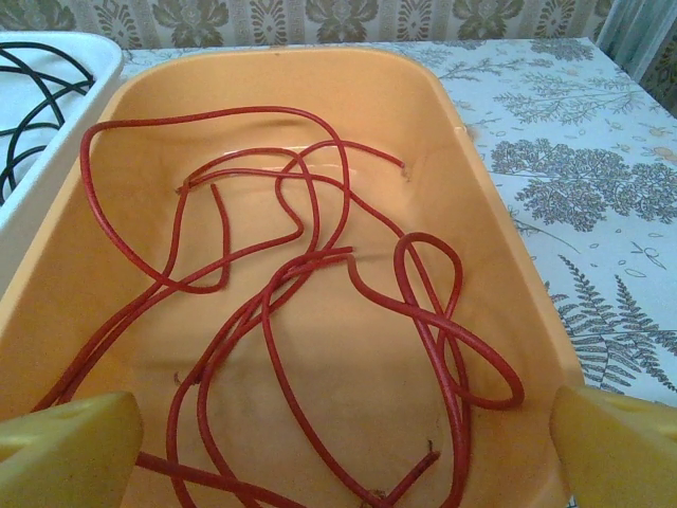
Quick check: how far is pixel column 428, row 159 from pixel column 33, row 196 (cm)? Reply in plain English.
It's about 17.2 cm.
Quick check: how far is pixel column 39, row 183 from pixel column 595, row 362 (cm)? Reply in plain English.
It's about 24.1 cm.
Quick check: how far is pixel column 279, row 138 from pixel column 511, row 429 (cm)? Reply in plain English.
It's about 20.3 cm.
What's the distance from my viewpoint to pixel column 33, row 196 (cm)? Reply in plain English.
Depth: 15.4 cm.
